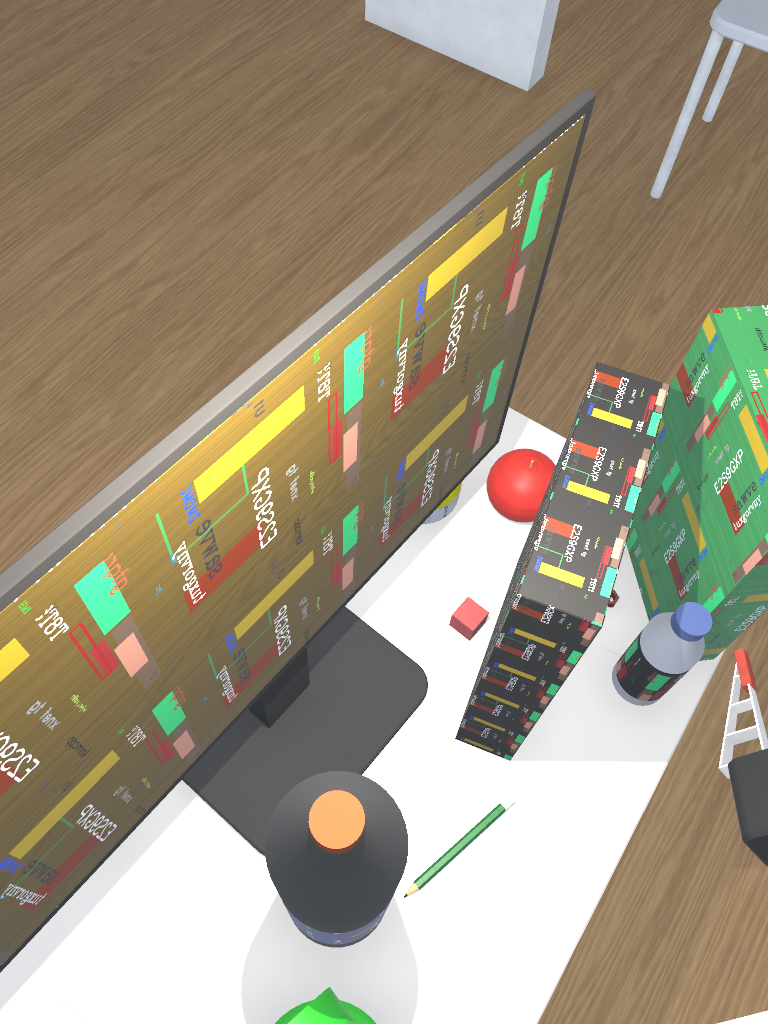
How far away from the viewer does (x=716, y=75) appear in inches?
98.25

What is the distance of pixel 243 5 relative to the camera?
2.56 m

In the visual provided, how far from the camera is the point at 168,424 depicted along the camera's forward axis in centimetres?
178.6

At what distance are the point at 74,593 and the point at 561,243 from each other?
197.1cm

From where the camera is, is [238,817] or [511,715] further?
[238,817]

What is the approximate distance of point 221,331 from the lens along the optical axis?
1920 mm

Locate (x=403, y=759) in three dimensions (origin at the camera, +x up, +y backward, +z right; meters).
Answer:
(-0.227, -0.782, 0.018)

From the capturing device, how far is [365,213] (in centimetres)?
213.4

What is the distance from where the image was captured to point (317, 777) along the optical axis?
537 millimetres

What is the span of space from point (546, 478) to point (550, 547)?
338 millimetres

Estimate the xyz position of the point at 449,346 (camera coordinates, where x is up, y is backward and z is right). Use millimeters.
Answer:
(105, -542, 42)

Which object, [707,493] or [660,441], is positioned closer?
[707,493]

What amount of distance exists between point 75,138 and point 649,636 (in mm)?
2111

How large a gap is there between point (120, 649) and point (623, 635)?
0.57m

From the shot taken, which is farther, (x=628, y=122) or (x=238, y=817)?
(x=628, y=122)

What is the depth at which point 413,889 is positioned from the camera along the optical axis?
0.72m

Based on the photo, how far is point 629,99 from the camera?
2.42 metres
